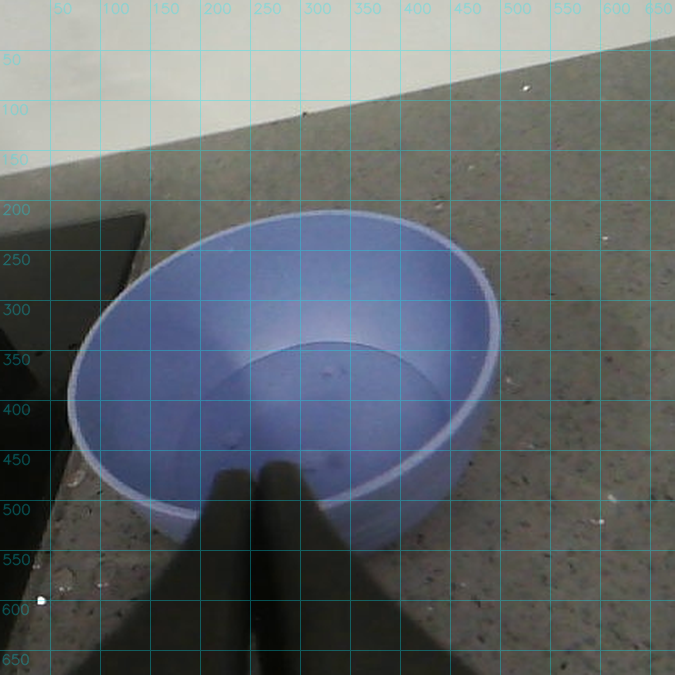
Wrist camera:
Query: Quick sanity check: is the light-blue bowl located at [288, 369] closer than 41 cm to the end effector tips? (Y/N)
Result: Y
